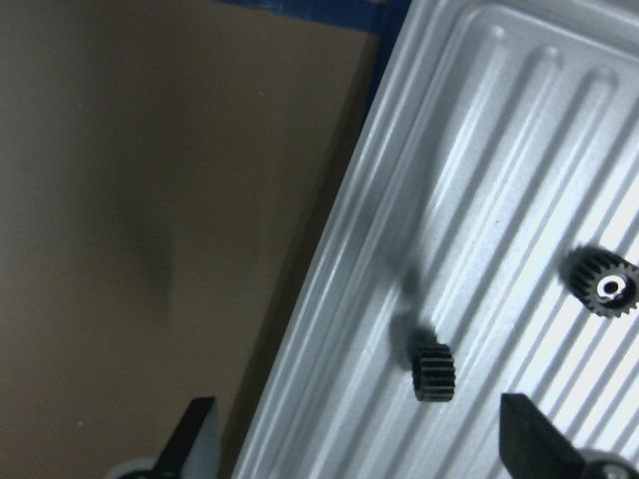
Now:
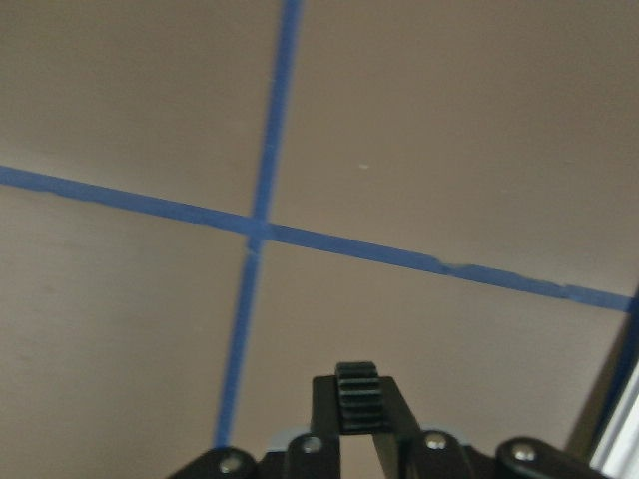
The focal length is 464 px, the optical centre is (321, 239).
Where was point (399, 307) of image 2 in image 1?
out of view
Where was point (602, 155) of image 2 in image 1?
out of view
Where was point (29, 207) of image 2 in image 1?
out of view
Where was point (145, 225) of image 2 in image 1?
out of view
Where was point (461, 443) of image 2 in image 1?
on the gripper
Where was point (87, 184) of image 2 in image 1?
out of view
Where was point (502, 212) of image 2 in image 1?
out of view
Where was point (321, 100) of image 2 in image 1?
out of view
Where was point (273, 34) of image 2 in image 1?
out of view
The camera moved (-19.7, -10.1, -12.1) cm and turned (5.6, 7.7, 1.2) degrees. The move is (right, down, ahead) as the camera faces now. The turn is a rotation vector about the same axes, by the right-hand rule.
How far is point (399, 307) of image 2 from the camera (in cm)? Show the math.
Match in image 1: out of view, so can't triangulate
Estimated depth ≈ 27.9 cm
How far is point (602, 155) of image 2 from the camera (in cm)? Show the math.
Match in image 1: out of view, so can't triangulate
Estimated depth ≈ 26.9 cm
